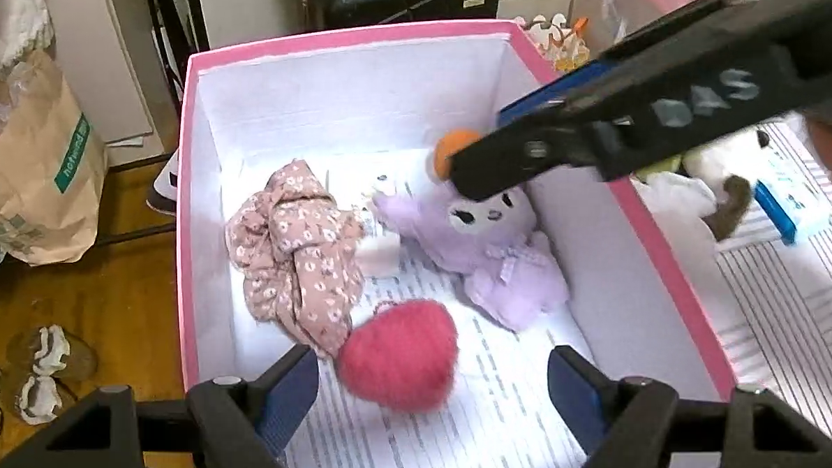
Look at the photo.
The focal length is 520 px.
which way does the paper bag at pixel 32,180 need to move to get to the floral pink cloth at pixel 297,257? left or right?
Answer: right
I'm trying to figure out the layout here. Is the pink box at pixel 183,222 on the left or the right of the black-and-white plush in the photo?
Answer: left
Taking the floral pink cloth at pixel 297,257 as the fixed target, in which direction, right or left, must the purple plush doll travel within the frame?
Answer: left
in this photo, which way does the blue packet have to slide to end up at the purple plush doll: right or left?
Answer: left
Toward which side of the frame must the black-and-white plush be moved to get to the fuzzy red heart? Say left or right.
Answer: left
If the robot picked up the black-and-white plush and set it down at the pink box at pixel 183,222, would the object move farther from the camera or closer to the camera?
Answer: closer
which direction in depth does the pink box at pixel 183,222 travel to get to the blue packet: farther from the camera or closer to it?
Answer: farther
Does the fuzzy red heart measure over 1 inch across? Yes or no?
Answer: Yes
